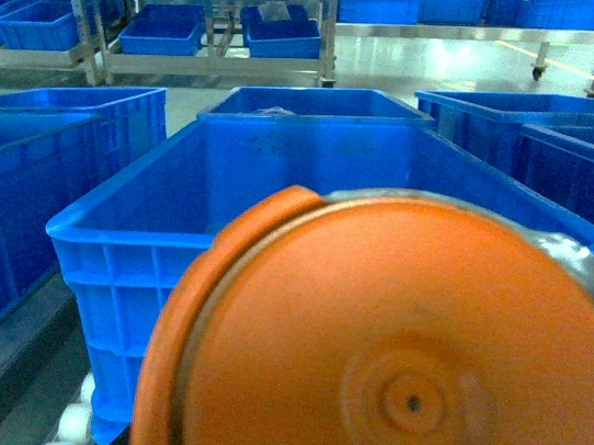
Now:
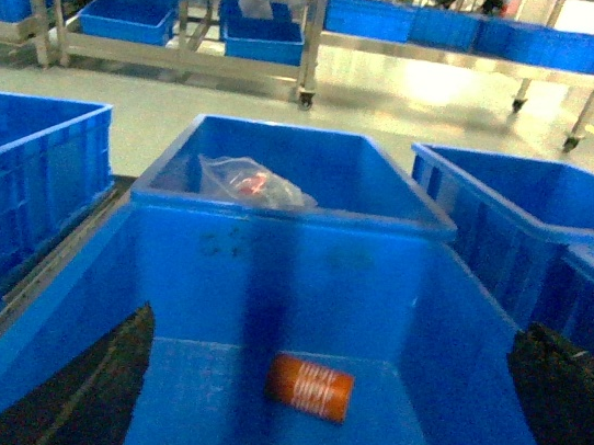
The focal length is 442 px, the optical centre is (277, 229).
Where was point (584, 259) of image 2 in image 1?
[532, 127]
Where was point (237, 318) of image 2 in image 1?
hidden
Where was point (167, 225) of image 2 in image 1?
[224, 133]
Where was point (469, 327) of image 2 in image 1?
[437, 164]
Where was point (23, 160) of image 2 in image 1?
[115, 117]
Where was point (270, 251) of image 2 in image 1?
[298, 146]
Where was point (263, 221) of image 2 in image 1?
[291, 125]
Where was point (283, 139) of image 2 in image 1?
[305, 99]
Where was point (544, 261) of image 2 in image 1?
[508, 140]
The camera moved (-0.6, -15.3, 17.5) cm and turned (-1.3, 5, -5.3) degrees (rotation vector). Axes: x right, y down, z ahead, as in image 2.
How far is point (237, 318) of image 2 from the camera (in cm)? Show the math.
In image 1: hidden, so can't triangulate
Estimated depth ≈ 46.9 cm
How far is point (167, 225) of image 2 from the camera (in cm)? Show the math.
In image 1: (224, 133)
Lens distortion: small
Without the rotation = (224, 133) rotated by (1.3, -5, 5.3) degrees = (194, 115)
Shift in y = 115 − 225 = -110 px
Pixels from centre = 115 − 229 = -114 px
Depth = (focal length × move down − pixels from centre × move ahead) / shift = (442 × (-15.3) − (-114) × 17.5) / (-110) = (-6762.6 − (-1995)) / (-110) = -4767.6 / (-110) = 43.3 cm
